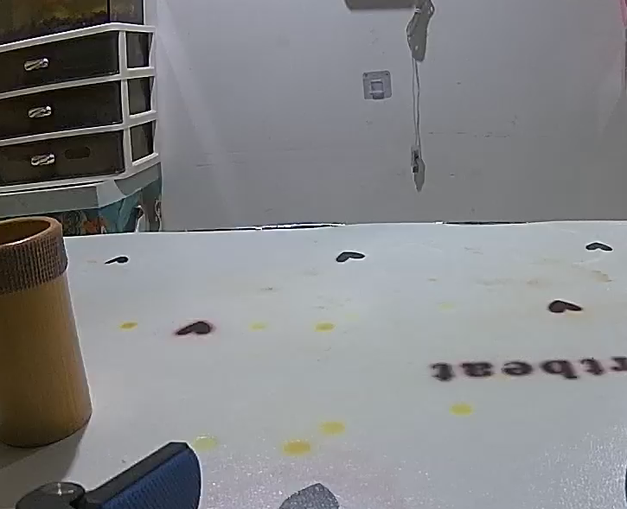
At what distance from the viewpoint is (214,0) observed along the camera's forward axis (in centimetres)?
124.7

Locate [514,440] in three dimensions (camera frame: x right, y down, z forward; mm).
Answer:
(104, 98, 318)

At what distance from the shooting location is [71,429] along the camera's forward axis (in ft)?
1.161

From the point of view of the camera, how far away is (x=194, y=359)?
0.440m

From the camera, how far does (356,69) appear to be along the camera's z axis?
1258mm

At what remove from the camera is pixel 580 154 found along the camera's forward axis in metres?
1.238

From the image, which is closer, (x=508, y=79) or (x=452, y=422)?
(x=452, y=422)

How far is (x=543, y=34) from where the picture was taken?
1178 millimetres

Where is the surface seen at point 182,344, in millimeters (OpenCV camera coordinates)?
(-97, 64, 462)

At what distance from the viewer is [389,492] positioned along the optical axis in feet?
0.946

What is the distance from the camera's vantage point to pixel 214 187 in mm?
1365

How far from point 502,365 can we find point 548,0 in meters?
1.016

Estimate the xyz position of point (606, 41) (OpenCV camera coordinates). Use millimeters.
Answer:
(577, -443, 1159)

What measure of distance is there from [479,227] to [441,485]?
0.447 meters

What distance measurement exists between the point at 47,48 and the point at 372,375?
991 millimetres

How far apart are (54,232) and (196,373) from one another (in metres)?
0.138

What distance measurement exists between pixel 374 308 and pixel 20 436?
0.921 feet

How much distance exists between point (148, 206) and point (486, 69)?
735 mm

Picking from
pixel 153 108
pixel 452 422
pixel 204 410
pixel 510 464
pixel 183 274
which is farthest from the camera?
pixel 153 108

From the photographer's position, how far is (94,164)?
1144 millimetres

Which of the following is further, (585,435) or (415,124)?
(415,124)

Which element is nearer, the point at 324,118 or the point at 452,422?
the point at 452,422

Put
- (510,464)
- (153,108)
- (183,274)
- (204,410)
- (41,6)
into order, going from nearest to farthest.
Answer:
(510,464)
(204,410)
(183,274)
(41,6)
(153,108)
